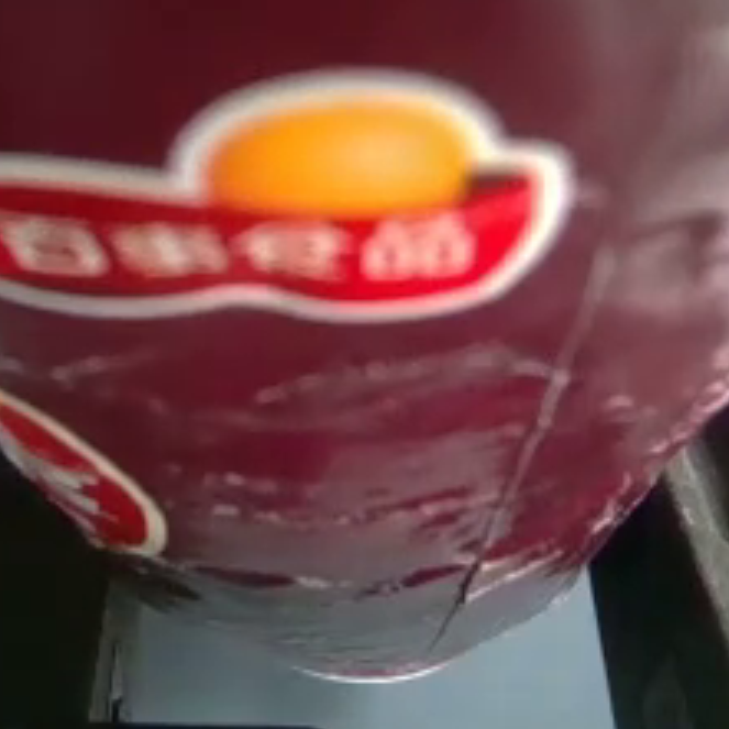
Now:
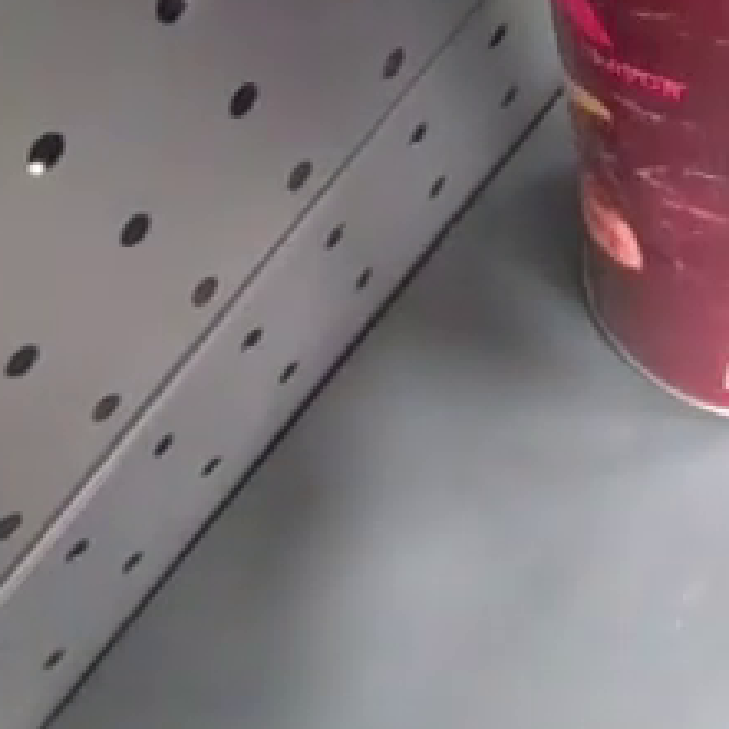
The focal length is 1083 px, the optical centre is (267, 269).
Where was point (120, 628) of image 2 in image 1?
out of view
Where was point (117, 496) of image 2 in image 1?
out of view
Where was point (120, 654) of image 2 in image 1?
out of view
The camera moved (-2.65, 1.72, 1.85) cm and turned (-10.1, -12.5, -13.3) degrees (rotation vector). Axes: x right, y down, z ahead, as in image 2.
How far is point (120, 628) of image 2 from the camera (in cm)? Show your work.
Match in image 1: out of view, so can't triangulate
Depth by eye ≈ 22.4 cm
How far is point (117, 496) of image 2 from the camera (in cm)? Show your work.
Match in image 1: out of view, so can't triangulate
Depth by eye ≈ 19.3 cm
